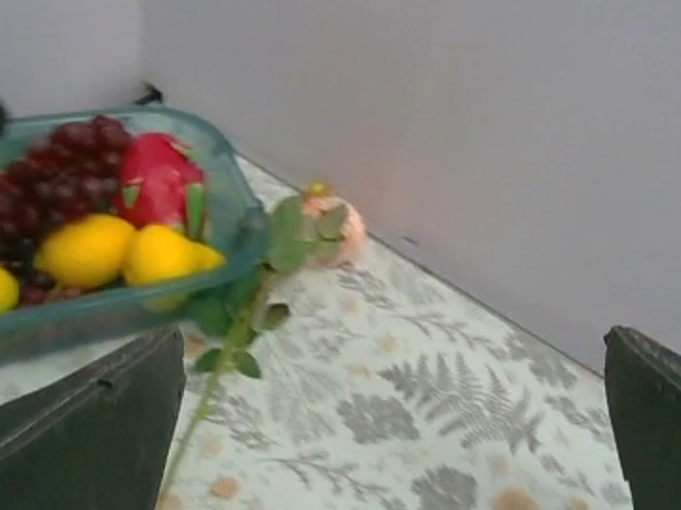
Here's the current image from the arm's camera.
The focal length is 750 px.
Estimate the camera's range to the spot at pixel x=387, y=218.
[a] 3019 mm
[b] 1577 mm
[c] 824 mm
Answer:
c
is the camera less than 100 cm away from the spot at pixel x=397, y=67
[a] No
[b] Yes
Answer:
b
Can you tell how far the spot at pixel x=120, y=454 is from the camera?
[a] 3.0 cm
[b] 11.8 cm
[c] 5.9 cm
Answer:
b
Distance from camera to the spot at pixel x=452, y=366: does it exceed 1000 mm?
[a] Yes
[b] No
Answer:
b
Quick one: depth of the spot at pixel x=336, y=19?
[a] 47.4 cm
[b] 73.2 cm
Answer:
b
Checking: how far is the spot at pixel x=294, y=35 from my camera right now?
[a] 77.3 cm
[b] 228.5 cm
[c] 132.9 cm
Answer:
a
